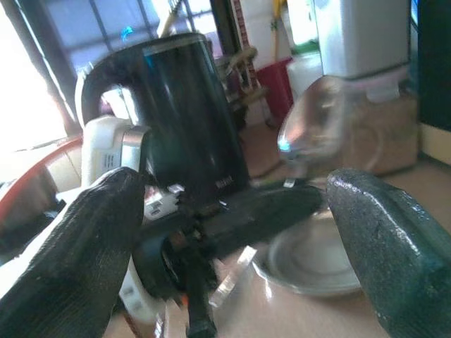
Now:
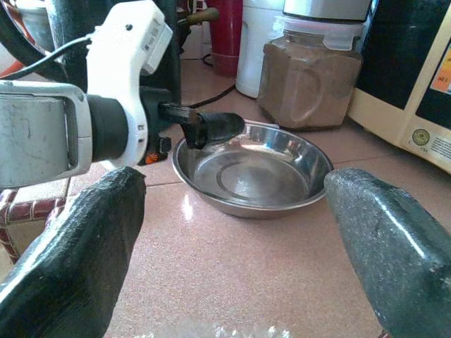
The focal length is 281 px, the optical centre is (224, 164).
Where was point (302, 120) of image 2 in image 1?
[368, 170]
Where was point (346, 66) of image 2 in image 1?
[399, 110]
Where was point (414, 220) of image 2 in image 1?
on the gripper
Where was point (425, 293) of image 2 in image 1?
on the gripper
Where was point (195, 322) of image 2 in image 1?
out of view
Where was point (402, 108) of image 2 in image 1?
out of view
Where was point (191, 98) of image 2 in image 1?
[257, 166]
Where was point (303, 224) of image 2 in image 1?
hidden
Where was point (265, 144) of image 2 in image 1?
hidden
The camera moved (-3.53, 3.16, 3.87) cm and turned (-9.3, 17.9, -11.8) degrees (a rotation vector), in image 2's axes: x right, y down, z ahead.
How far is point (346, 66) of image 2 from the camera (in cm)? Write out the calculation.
Match in image 1: (399, 110)
Lens distortion: small
Corrected for the turn = (399, 110) rotated by (9.3, -17.9, 11.8) degrees = (309, 97)
Parallax in x = 309 - 346 = -37 px
Pixels from centre = 309 - 224 = 85 px
Depth = (focal length · move right - pixels from centre · move ahead) / parallax = (281 · (-3.53) - 85 · 3.87) / (-37) = (-991.93 - 328.95) / (-37) = -1320.88 / (-37) = 35.7 cm
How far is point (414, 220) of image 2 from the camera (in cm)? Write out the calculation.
Match in image 1: it moves with the camera, so can't triangulate
Estimated depth ≈ 6.3 cm
